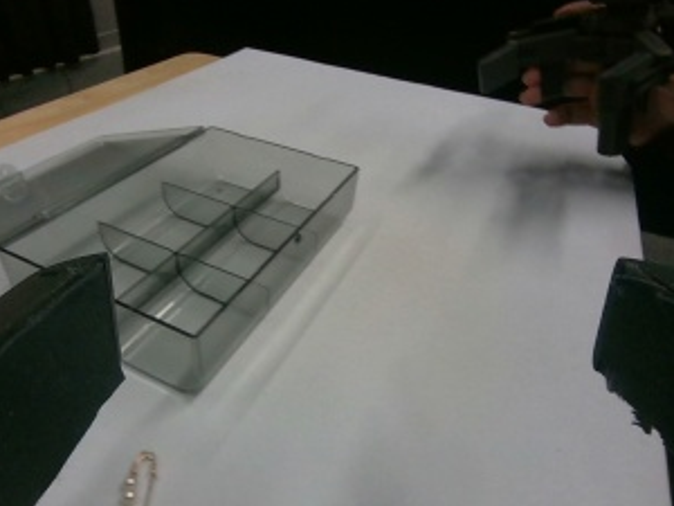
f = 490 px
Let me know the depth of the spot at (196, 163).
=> roughly 0.363 meters
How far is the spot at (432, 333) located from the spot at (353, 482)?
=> roughly 0.102 meters
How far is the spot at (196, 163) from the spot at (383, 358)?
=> roughly 0.207 meters
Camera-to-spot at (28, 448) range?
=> roughly 0.062 meters
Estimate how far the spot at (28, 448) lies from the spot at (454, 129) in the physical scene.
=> roughly 0.517 meters
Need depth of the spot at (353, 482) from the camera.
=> roughly 0.205 meters
